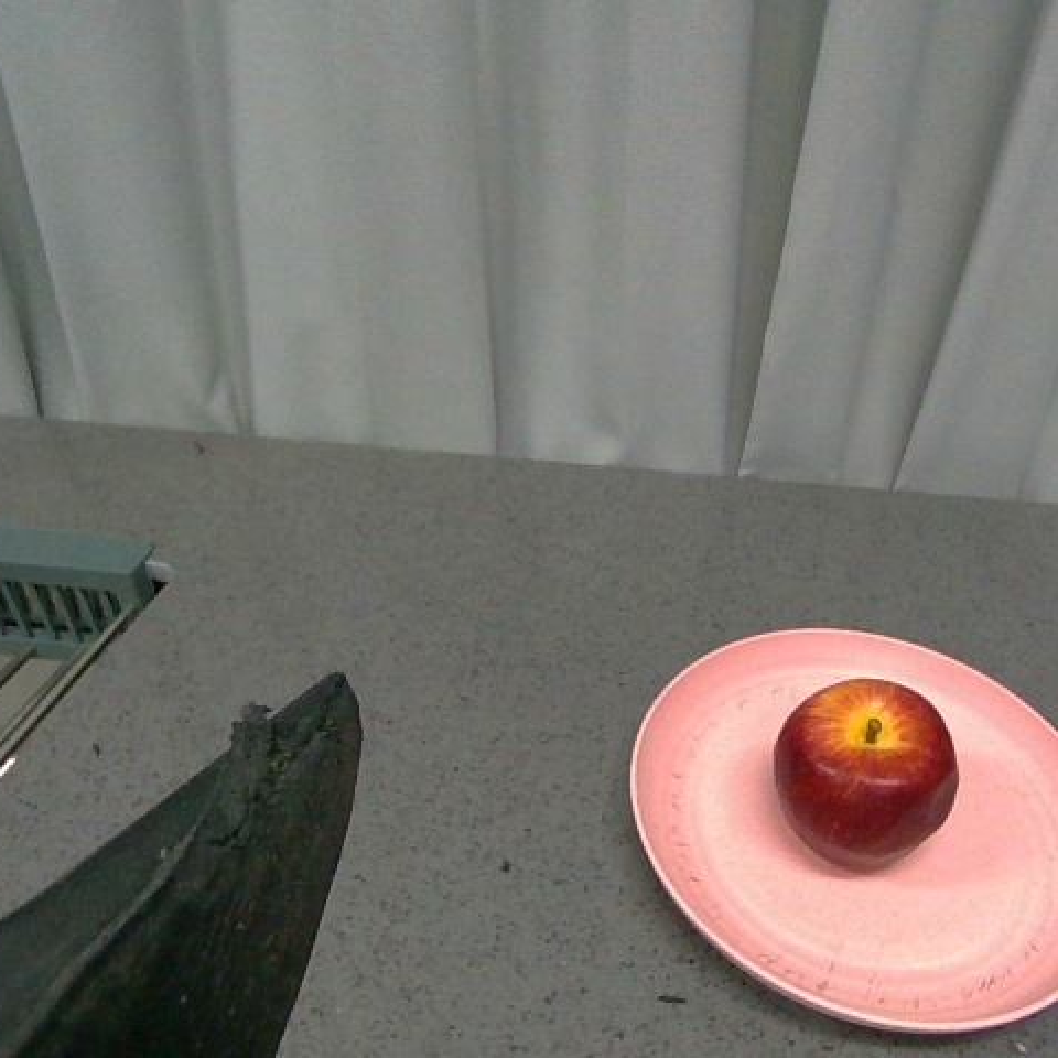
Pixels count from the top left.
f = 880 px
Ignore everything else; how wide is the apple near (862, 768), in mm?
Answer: 78 mm
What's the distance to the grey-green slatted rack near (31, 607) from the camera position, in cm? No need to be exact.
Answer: 61 cm
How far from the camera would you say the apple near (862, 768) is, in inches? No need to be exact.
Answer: 15 in
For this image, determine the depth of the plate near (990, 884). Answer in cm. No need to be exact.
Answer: 40 cm
